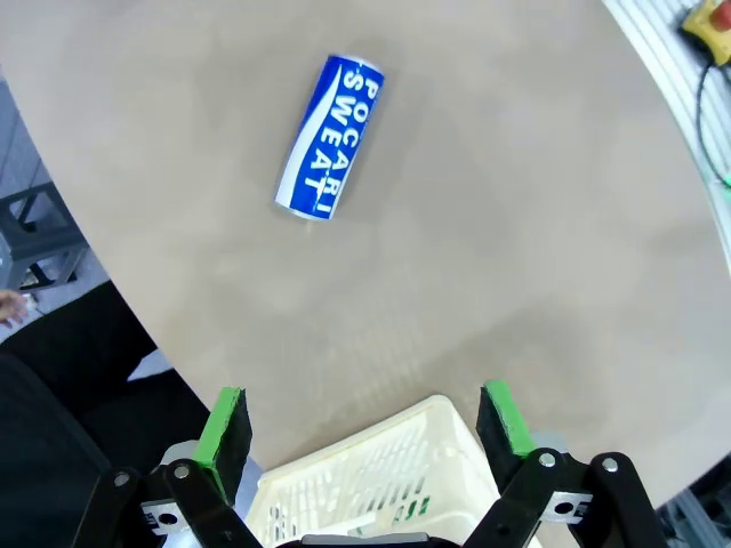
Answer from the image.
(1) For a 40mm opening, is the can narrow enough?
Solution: no
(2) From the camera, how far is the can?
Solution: roughly 316mm
